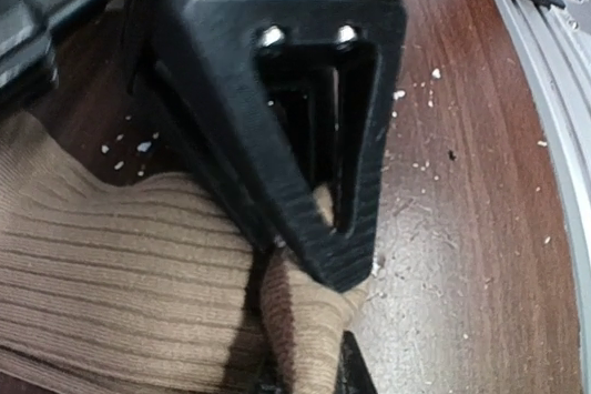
Distance from the claw tips to the plain tan-brown ribbed knit sock at (92, 290) is estimated at 65 mm.
